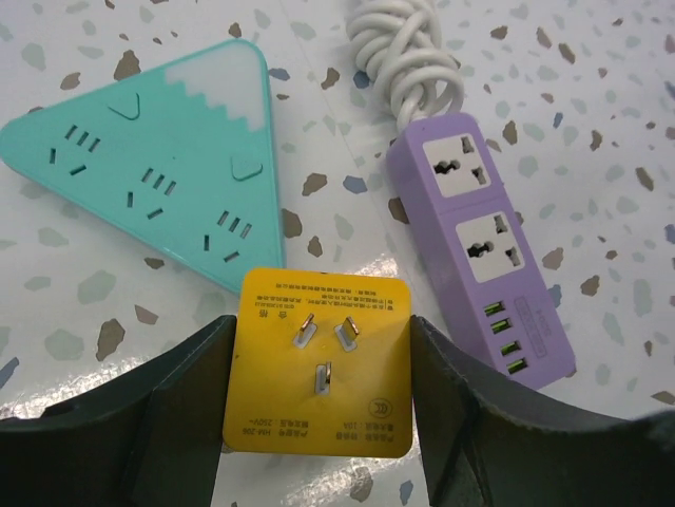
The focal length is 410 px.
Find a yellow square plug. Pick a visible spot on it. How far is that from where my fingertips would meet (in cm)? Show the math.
Where the fingertips would meet: at (321, 325), depth ≈ 14.8 cm
Yellow square plug: at (320, 374), depth ≈ 13.0 cm
Ahead = object depth − fingertip depth = 13.0 − 14.8 = -1.8 cm
Right of the fingertips ≈ 0.1 cm
Down from the fingertips ≈ 1.3 cm
Straight-line distance = √(ahead² + right² + down²) = √((-1.8)² + 0.1² + 1.3²) = 2.2 cm
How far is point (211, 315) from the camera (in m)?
0.217
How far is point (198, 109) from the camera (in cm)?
20.3
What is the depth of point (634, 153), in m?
0.316
